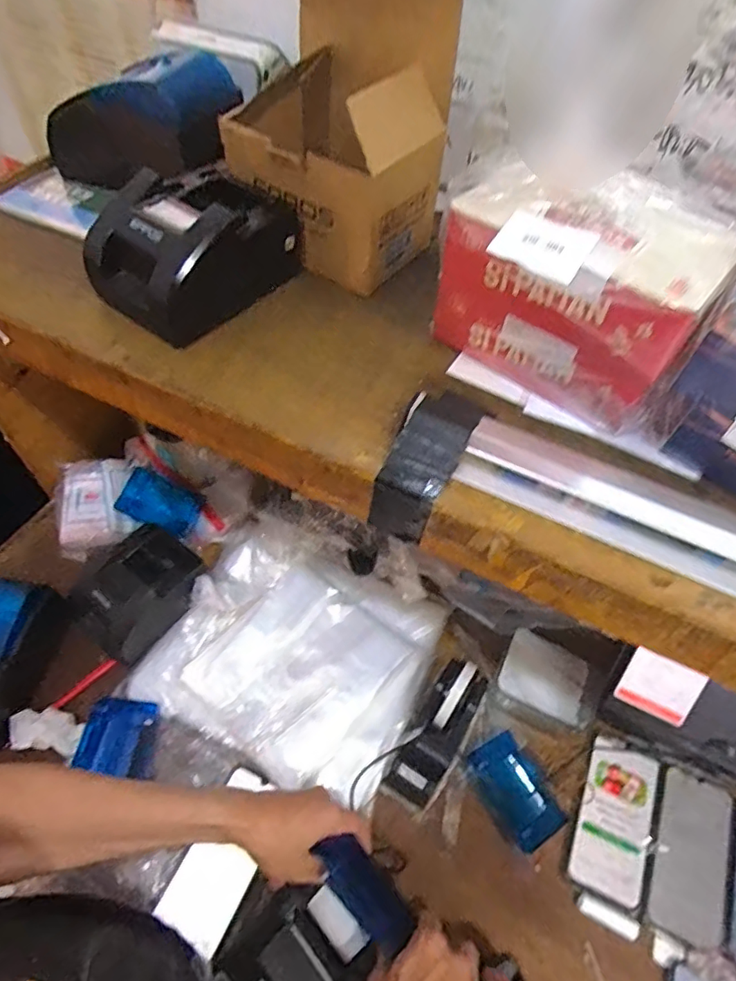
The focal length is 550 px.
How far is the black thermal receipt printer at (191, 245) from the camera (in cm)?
47.6
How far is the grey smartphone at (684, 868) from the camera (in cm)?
60.0
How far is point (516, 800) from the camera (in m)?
0.625
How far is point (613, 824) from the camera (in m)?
0.615
